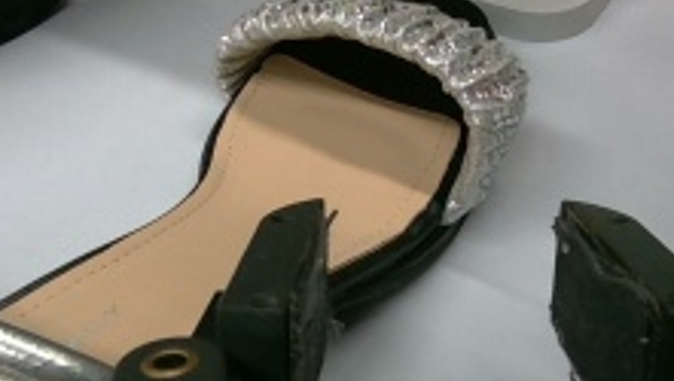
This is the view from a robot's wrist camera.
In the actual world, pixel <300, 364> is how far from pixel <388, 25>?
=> 112 millimetres
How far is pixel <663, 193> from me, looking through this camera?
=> 180 millimetres
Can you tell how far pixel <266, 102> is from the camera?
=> 208 millimetres
